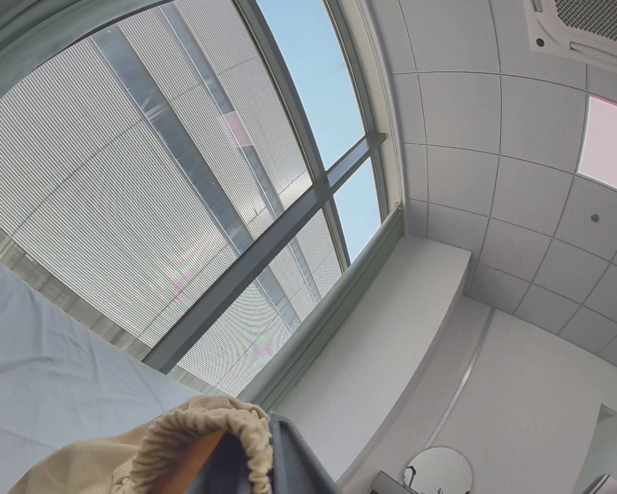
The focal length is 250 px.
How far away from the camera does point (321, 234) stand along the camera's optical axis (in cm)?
200.6

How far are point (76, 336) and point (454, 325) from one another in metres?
3.35

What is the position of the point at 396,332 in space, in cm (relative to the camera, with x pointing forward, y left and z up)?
(210.8, -80.2, -72.1)

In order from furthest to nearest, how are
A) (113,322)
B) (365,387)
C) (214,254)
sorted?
1. (365,387)
2. (214,254)
3. (113,322)

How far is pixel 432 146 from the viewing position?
2.09 m

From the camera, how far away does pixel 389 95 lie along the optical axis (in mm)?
1941

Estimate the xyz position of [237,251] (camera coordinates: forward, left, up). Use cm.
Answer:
(148.8, 42.9, -1.9)

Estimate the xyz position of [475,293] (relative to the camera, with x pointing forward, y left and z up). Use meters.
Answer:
(2.762, -2.031, -0.482)

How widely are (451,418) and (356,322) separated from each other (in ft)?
4.62

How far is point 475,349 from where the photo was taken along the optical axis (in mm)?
2424

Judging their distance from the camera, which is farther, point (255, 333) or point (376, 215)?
point (376, 215)

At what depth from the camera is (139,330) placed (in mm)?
1050

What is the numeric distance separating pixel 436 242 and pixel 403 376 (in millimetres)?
1566

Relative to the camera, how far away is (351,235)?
2.38m

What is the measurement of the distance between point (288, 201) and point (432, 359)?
2.27 metres

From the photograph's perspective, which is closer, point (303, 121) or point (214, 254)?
point (214, 254)

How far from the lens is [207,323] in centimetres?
126.0

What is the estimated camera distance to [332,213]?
6.518ft

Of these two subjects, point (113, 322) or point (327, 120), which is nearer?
point (113, 322)

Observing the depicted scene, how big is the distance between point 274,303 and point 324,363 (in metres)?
0.80

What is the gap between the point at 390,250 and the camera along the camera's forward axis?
2766 mm

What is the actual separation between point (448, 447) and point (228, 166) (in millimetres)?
2930

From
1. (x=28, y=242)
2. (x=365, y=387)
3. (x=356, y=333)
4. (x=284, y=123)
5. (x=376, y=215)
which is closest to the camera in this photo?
(x=28, y=242)
